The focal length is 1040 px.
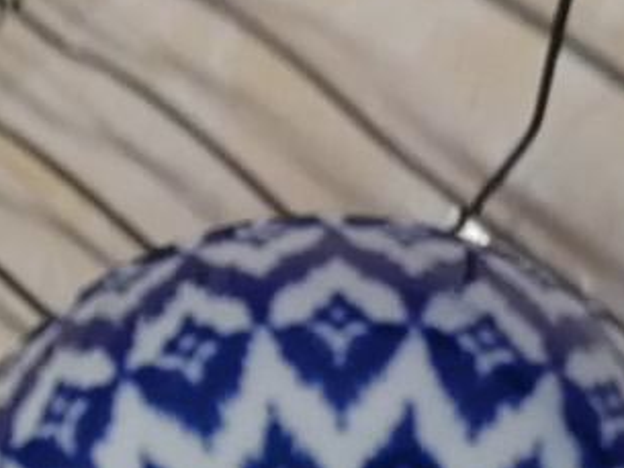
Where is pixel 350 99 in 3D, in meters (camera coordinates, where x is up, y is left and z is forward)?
(0.035, -0.010, 0.274)

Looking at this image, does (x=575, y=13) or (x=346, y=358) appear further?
(x=575, y=13)

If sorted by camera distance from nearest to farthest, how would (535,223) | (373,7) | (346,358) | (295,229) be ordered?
(346,358) → (295,229) → (535,223) → (373,7)

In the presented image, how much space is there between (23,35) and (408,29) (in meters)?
0.109

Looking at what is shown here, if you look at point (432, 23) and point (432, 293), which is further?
point (432, 23)

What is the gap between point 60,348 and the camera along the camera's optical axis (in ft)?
0.372

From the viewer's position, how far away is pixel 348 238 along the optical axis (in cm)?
12.2

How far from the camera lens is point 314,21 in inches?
11.17

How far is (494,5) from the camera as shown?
0.919 feet

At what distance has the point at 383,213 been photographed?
0.261 meters

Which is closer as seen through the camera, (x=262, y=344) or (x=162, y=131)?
(x=262, y=344)

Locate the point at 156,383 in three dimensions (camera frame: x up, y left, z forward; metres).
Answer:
(-0.014, 0.015, 0.100)

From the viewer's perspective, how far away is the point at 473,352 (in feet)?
0.333

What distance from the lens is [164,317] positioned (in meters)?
0.108

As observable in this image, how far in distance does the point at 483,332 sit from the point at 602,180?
0.165m

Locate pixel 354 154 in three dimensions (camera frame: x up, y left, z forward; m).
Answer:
(0.020, -0.011, 0.267)

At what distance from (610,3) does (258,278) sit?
199 mm

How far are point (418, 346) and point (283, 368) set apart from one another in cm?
1.3

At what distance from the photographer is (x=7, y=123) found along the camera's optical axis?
283 millimetres

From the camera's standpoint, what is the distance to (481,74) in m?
0.272

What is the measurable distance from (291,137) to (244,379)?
17.8 cm

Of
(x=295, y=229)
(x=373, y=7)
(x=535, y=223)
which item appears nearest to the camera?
(x=295, y=229)

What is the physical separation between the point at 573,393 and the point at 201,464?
0.038 meters
